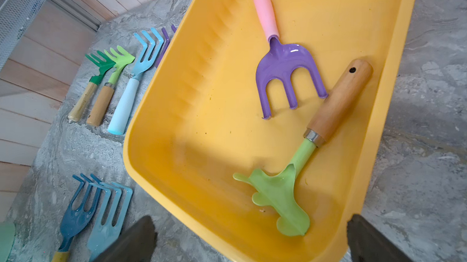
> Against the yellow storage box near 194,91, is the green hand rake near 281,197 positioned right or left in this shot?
right
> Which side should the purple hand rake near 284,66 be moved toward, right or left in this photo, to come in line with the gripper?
left
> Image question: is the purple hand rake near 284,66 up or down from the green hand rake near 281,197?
up
